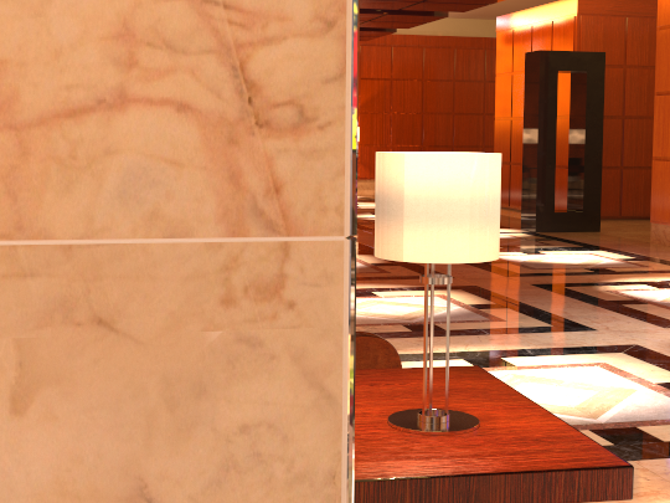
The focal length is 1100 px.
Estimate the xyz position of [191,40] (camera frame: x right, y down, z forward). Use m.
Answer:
(-0.16, -0.24, 1.23)

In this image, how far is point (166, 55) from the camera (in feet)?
4.03

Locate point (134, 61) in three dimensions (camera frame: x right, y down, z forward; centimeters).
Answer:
(-22, -21, 122)

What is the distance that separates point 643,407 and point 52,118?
4.66 m

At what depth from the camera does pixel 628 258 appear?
12001 mm

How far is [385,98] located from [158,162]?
25461mm

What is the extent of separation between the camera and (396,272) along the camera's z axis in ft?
34.8

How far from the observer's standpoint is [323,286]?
4.26 feet

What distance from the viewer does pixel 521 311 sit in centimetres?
834

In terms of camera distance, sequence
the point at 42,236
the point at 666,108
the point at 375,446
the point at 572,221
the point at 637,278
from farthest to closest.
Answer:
the point at 572,221 → the point at 666,108 → the point at 637,278 → the point at 375,446 → the point at 42,236

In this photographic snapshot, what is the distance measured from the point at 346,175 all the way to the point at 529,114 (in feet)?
47.2

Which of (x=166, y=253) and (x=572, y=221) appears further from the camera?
(x=572, y=221)

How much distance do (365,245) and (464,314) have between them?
5128 millimetres

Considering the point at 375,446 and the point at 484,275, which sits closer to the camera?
the point at 375,446

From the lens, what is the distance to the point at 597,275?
10.6m

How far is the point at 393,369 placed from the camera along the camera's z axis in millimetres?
3691

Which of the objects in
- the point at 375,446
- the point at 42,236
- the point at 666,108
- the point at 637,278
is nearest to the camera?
the point at 42,236

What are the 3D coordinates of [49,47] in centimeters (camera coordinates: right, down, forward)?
(-31, -22, 120)

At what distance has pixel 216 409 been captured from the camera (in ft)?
4.21

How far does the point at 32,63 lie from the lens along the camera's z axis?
1193 millimetres

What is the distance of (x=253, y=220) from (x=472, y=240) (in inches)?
63.0

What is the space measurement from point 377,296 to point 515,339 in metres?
2.06
